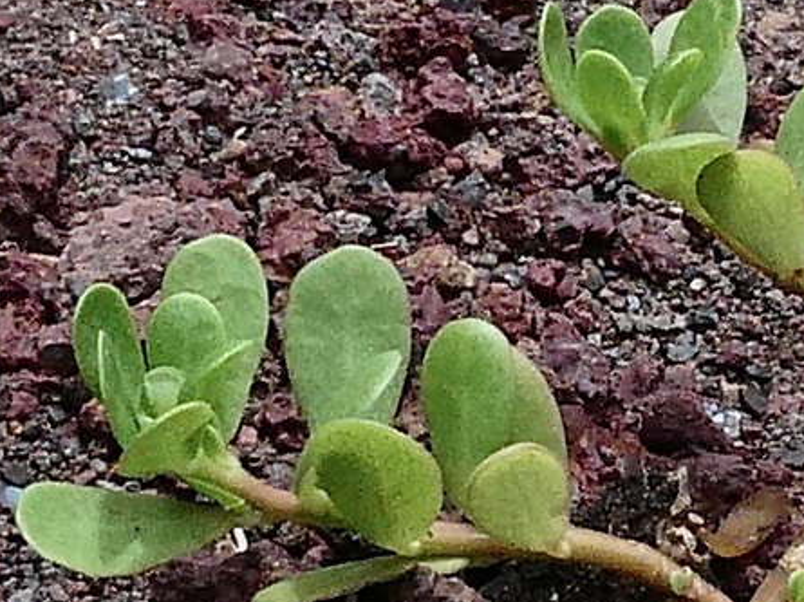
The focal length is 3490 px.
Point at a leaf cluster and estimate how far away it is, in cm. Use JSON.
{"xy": [336, 409], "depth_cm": 35.5}
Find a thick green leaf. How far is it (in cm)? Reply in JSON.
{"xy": [112, 526], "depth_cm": 34.9}
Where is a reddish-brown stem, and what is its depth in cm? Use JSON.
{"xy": [494, 550], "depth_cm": 35.6}
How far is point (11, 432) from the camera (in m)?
0.384
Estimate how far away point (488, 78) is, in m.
0.426
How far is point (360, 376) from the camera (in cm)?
35.5
